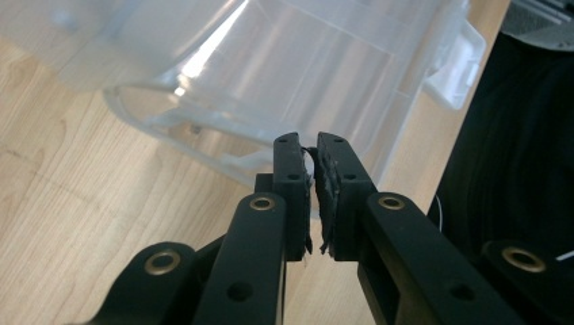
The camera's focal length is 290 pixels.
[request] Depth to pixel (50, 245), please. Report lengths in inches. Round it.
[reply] 10 inches.
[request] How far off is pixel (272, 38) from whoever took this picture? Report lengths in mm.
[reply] About 306 millimeters from the camera.
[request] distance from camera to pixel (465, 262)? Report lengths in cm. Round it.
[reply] Around 5 centimeters.
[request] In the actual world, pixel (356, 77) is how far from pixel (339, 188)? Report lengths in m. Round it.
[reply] About 0.25 meters apart.
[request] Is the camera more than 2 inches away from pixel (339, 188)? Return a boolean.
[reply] true
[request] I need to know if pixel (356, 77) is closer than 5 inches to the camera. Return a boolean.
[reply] false
